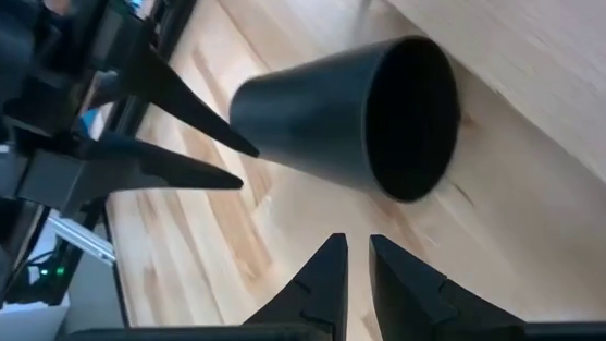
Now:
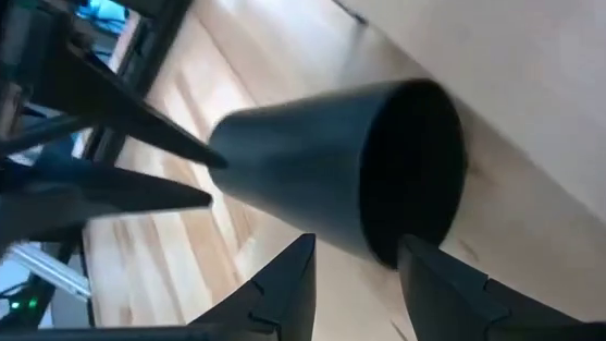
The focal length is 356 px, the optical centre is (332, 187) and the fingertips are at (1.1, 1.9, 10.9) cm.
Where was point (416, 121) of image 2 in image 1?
[414, 75]
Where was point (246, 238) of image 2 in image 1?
[262, 195]
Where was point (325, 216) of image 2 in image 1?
[338, 164]
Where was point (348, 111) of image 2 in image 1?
[352, 70]
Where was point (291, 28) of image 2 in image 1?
out of view
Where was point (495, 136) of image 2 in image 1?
[485, 90]
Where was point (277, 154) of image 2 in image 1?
[291, 114]
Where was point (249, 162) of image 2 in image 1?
[267, 123]
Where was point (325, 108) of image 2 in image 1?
[331, 69]
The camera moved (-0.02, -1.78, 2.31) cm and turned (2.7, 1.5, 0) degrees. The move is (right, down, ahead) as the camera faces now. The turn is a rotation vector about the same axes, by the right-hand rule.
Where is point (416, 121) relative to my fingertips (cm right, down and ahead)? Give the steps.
Same point in image 1: (414, 75)
Lens distortion: small
With the camera's turn undone = (414, 75) rotated by (-2.7, -1.5, 0) degrees = (403, 94)
Disparity in y = 94 − 121 = -27 px
Pixels from centre = 94 − 187 = -93 px
Depth = (focal length × move down − pixels from centre × move ahead) / disparity = (356 × (-1.78) − (-93) × 2.31) / (-27) = (-633.68 − (-214.83)) / (-27) = -418.85 / (-27) = 15.5 cm
Right of the camera = (x − centre x) × depth / focal length = (416 − 332) × 15.5 / 356 = 3.7 cm
Down from the camera = (y − centre y) × depth / focal length = (121 − 187) × 15.5 / 356 = -2.9 cm
Offset = (right, down, depth) − fingertips = (3.7, -2.9, 15.5) − (1.1, 1.9, 10.9) = (2.6, -4.8, 4.6) cm
Between the fingers? no
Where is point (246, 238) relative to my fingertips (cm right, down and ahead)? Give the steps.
Same point in image 1: (262, 195)
Lens distortion: small
With the camera's turn undone = (262, 195) rotated by (-2.7, -1.5, 0) degrees = (252, 212)
Disparity in y = 212 − 238 = -26 px
Pixels from centre = 212 − 187 = 25 px
Depth = (focal length × move down − pixels from centre × move ahead) / disparity = (356 × (-1.78) − 25 × 2.31) / (-26) = (-633.68 − 57.75) / (-26) = -691.43 / (-26) = 26.6 cm
Right of the camera = (x − centre x) × depth / focal length = (246 − 332) × 26.6 / 356 = -6.4 cm
Down from the camera = (y − centre y) × depth / focal length = (238 − 187) × 26.6 / 356 = 3.8 cm
Offset = (right, down, depth) − fingertips = (-6.4, 3.8, 26.6) − (1.1, 1.9, 10.9) = (-7.5, 1.9, 15.7) cm
Between the fingers? no
